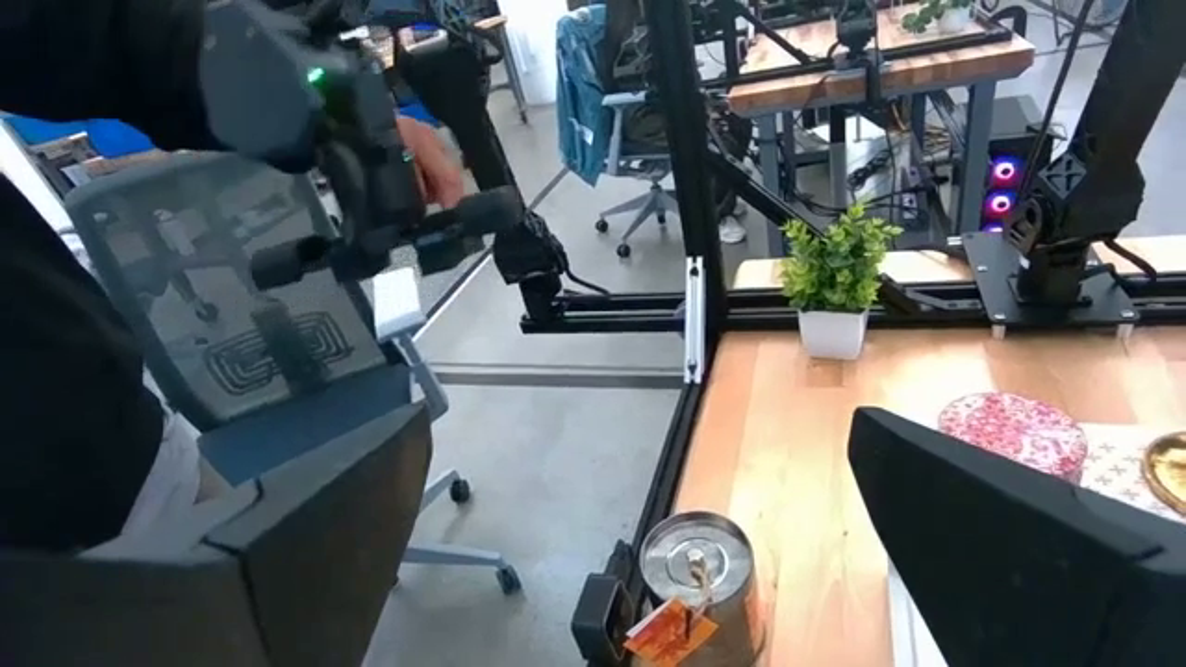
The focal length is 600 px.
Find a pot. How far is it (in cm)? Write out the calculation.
Location: (829, 332)
Edge pixels: (801, 336), (864, 336)
Size in pixels = 864 − 801 = 63 px
True size ≈ 6.4 cm
Depth = focal length × true size / size in pixels = 600 × 6.4 / 63 = 61.0 cm
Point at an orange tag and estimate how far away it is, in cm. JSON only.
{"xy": [664, 638], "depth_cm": 37.0}
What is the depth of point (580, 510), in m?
1.683
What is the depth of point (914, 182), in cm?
245.0
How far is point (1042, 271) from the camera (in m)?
0.618
